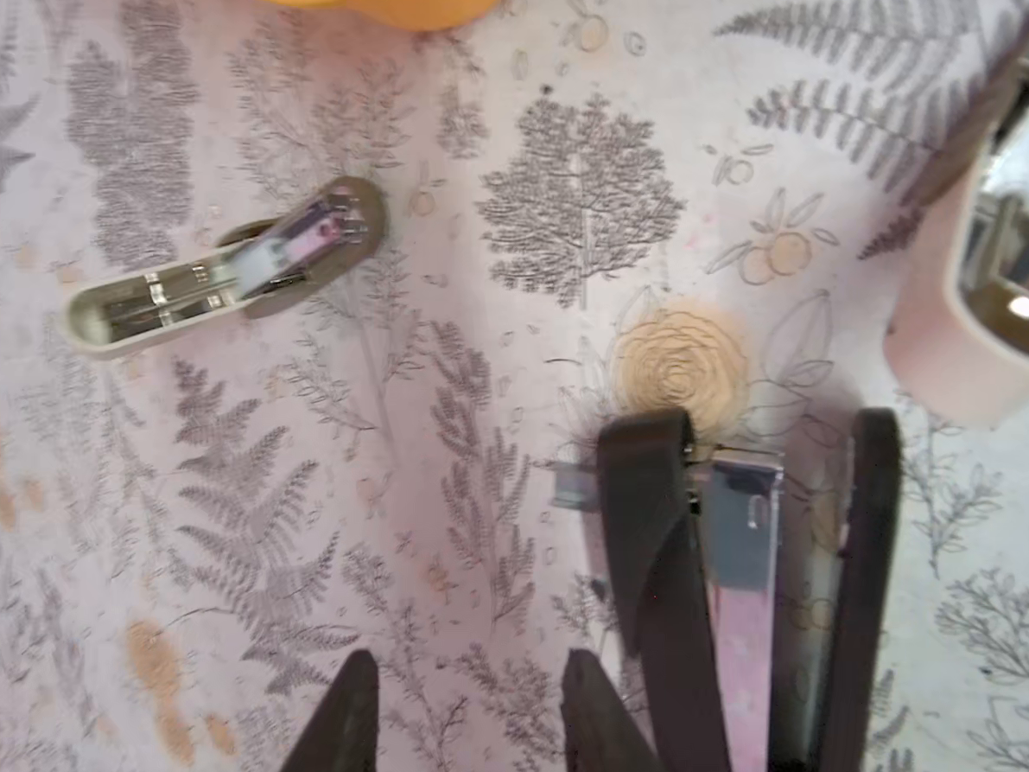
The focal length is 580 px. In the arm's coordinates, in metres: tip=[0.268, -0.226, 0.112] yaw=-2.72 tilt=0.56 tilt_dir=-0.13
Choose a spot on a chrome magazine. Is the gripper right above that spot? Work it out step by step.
Chrome magazine: pixel (746, 551)
Where the gripper would land: (602, 489)
Gap right in the picture ≈ 0.038 m
Gap up in the picture ≈ -0.010 m
Picture right, in the arm's axes = (cos(yaw), sin(yaw)) = (cos(-2.72), sin(-2.72)) = (-0.912, -0.409)
Picture up, in the arm's axes = (-sin(yaw), cos(yaw)) = (0.409, -0.912)
Move = gap right · picture right + gap up · picture up = 0.038 · (-0.912, -0.409) + (-0.010) · (0.409, -0.912) = (-0.039, -0.006) m
Goal = tip + move = (0.268, -0.226) + (-0.039, -0.006) = (0.229, -0.232) m
Distance to move = √((-0.039)² + (-0.006)²) = 0.039 m
Lined up (within 0.02 m)? 0.039 ≥ 0.02, so no
